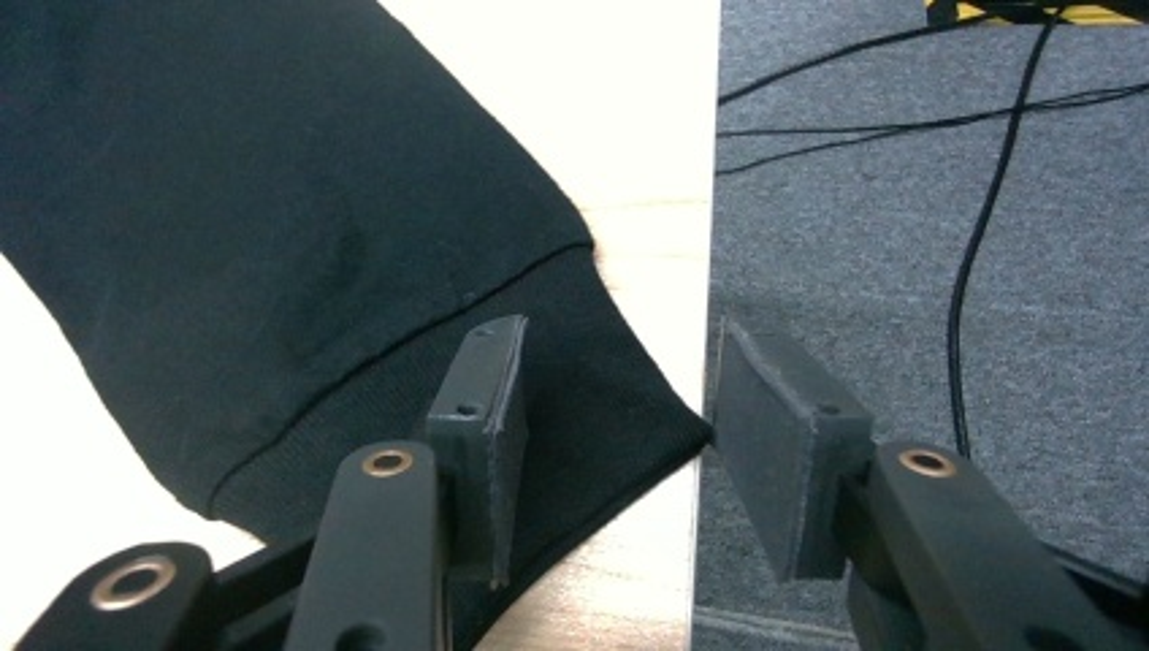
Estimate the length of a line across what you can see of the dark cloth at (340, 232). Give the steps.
Physical size ≈ 10.1 cm
Edge pixels: (120, 422), (482, 111)
Size in pixels = √((482 − 120)² + (422 − 111)²) = 477 px
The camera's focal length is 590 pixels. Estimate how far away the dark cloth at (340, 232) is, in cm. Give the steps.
Depth = focal length × physical size / size in pixels = 590 × 10.1 / 477 = 12.5 cm
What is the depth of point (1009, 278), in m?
0.799
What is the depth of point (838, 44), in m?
1.003
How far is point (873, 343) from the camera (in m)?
0.790
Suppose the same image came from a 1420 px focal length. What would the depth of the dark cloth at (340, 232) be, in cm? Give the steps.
Depth = focal length × physical size / size in pixels = 1420 × 10.1 / 477 = 30.1 cm
